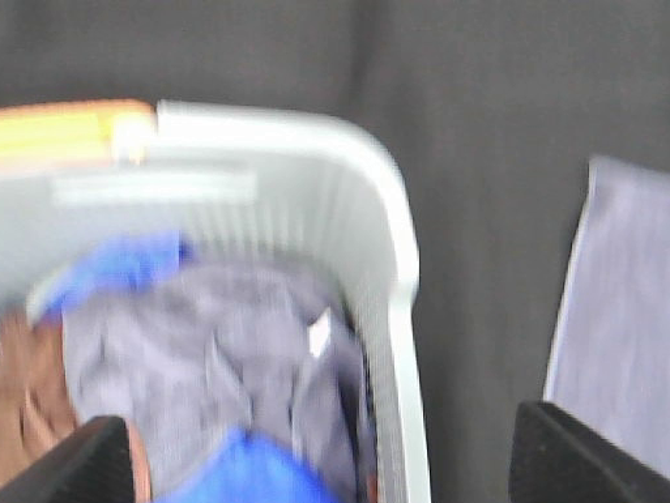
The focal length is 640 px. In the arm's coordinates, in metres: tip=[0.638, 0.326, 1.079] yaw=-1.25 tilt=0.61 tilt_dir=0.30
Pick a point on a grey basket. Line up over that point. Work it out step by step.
Grey basket: at (404, 392)
Going straight down, the gripper lands at: (294, 446)
Gap right in the image ≈ 0.052 m
Gap up in the image ≈ 0.027 m
Image right, in the arm's axes = (cos(yaw), sin(yaw)) = (cos(-1.25), sin(-1.25)) = (0.315, -0.949)
Image up, in the arm's axes = (-sin(yaw), cos(yaw)) = (0.949, 0.315)
Move = gap right × image right + gap up × image up = 0.052 × (0.315, -0.949) + 0.027 × (0.949, 0.315) = (0.042, -0.041) m
Target = tip + move = (0.638, 0.326) + (0.042, -0.041) = (0.680, 0.285) m
Distance to move = √(0.042² + (-0.041)²) = 0.059 m
Already lined up (within 0.02 m)? 0.059 ≥ 0.02, so no
